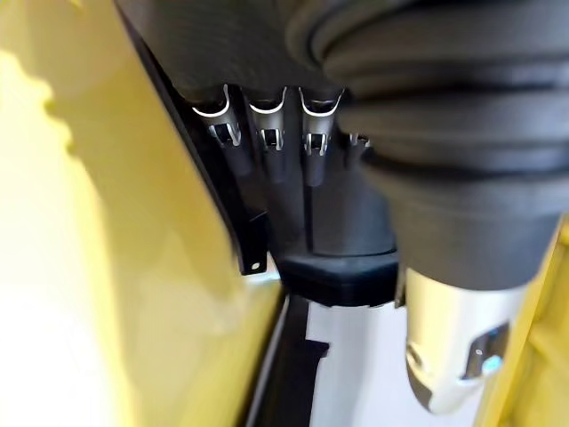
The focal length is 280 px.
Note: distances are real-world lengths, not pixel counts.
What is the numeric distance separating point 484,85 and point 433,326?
2.19 inches

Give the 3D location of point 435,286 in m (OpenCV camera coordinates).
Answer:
(0.035, 0.014, 0.068)

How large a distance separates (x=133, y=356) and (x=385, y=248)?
15.1 cm

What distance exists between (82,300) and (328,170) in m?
0.12

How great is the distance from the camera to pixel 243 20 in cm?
6.6

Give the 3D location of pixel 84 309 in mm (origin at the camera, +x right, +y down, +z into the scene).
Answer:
(-74, 29, 101)

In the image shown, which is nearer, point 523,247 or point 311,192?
point 523,247

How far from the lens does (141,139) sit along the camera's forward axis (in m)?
0.12

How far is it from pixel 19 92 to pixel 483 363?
5.95 inches

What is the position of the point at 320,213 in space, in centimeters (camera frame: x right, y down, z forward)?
(1.8, -1.0, 17.1)

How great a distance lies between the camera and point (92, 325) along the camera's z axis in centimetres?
10.4

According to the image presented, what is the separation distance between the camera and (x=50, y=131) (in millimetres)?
89

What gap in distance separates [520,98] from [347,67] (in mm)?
31

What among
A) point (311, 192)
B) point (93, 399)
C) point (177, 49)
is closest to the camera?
point (177, 49)

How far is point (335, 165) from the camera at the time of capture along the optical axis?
149mm

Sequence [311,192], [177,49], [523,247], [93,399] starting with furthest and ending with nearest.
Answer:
[311,192], [93,399], [177,49], [523,247]

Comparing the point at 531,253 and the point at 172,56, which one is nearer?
the point at 531,253

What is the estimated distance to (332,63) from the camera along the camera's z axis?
0.191 feet

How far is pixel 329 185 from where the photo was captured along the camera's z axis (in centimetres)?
15.8

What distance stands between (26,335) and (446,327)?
12.2cm

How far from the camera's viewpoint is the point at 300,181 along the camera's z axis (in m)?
0.16

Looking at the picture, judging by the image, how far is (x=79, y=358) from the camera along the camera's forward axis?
100 millimetres

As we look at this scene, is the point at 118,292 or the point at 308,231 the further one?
the point at 308,231
